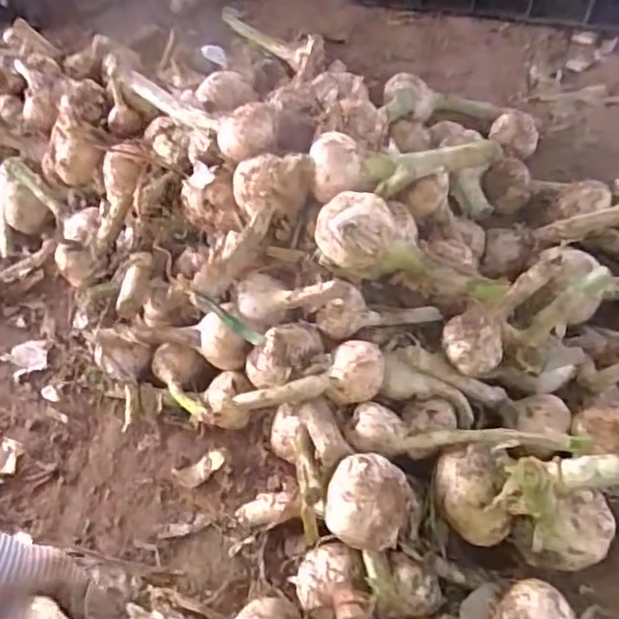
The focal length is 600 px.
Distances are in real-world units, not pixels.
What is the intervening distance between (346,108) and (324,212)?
4.47 inches

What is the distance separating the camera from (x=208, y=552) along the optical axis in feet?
1.357

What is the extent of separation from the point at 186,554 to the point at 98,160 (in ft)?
1.192

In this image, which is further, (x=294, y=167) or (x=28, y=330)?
(x=28, y=330)

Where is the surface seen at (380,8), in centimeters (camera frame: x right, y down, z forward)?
(9.3, -41.0, 84.1)

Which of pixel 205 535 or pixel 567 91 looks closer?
pixel 205 535

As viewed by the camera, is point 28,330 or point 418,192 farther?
point 28,330

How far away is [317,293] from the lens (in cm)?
41.3

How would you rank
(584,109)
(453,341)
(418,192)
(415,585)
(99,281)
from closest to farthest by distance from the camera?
(415,585), (453,341), (418,192), (99,281), (584,109)

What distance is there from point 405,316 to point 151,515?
237 mm

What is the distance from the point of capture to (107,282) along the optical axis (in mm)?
514

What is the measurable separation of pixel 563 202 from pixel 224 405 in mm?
363

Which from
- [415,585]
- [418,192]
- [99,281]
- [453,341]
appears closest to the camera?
[415,585]

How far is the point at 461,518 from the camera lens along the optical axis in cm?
37.6

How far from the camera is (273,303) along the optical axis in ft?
1.396

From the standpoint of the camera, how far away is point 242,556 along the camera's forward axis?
1.351 feet

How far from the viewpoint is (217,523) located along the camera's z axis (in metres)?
0.424

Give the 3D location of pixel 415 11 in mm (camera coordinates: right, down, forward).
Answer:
(139, -400, 832)

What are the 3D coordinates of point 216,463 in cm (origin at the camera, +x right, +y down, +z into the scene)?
(-7.3, 11.8, 44.6)

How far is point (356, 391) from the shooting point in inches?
15.55

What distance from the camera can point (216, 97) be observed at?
0.500 metres

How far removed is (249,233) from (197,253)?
9.1cm

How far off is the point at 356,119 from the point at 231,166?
104 millimetres
